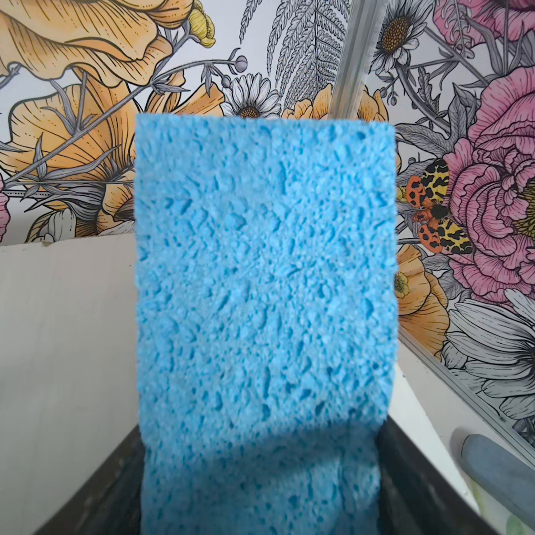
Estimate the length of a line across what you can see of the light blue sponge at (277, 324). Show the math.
Physical span ≈ 6.5 cm
Edge pixels: (138, 324), (397, 324)
Apparent span = 397 − 138 = 259 px
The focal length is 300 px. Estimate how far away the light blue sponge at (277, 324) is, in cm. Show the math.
Distance = focal length × physical span / apparent span = 300 × 6.5 / 259 = 7.5 cm
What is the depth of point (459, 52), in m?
0.42
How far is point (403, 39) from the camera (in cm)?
46.9
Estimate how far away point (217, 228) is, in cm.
7.5
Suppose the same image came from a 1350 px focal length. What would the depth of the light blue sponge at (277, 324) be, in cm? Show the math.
Distance = focal length × physical span / apparent span = 1350 × 6.5 / 259 = 33.9 cm
